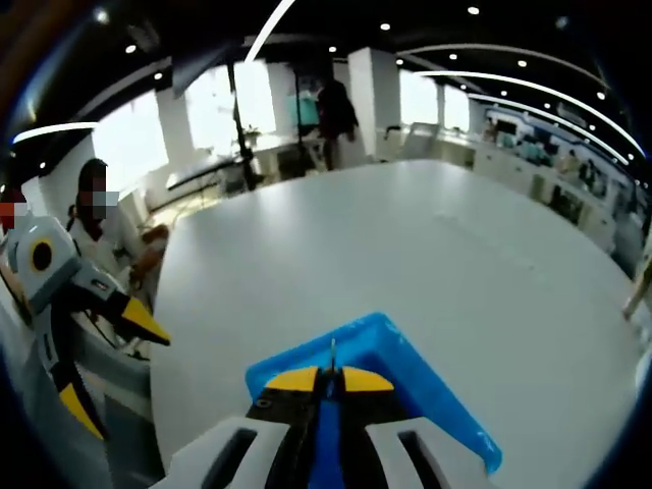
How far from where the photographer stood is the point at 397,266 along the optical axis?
1.002ft

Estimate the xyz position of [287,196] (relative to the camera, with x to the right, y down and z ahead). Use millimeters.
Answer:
(-111, -178, 567)

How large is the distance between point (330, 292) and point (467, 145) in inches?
125.73

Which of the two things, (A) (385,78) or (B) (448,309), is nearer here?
(B) (448,309)

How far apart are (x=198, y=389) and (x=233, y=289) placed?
15.3 cm

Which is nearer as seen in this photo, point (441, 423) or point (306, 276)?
point (441, 423)

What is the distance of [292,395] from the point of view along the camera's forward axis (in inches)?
2.78

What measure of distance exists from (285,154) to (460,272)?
107.57 inches

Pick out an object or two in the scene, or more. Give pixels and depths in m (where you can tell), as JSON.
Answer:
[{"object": "tweezers", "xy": [333, 355]}, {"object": "container", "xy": [427, 391], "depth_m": 0.131}]

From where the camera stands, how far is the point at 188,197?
3.414 meters

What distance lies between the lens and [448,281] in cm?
27.1

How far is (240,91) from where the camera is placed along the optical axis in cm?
275.5

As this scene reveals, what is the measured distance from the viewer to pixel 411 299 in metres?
0.254

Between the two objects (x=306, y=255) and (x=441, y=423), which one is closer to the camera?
(x=441, y=423)

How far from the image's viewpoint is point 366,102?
306.2 cm

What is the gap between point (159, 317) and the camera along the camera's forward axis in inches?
9.68

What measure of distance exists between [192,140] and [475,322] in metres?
4.359

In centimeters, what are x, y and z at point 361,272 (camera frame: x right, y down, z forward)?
(4.6, 1.6, 30.0)
